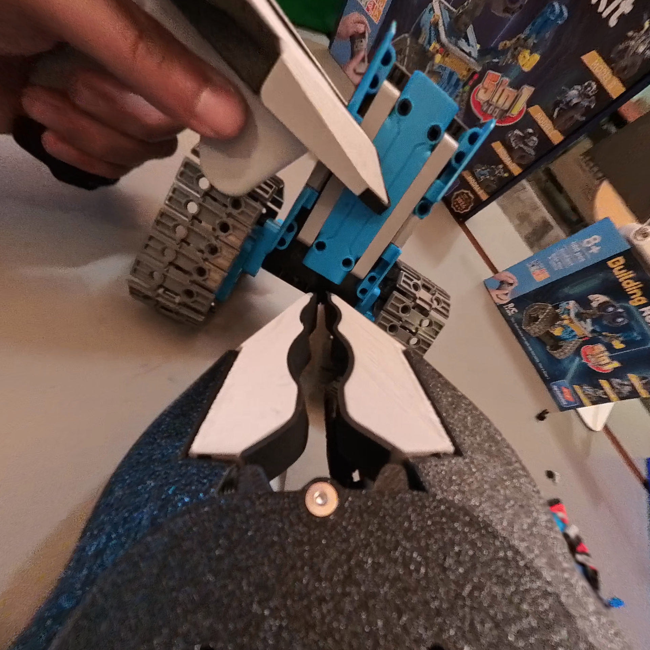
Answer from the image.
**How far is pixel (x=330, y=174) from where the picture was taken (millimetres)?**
122 millimetres from the camera.

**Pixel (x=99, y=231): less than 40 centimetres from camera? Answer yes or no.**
Yes

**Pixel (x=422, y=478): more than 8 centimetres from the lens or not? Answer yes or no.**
No

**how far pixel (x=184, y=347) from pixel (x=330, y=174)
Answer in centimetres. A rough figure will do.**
They're about 12 centimetres apart.

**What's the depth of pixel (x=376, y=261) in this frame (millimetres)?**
Somewhere near 138 millimetres.

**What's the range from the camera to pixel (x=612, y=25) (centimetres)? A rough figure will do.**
It's roughly 23 centimetres from the lens.

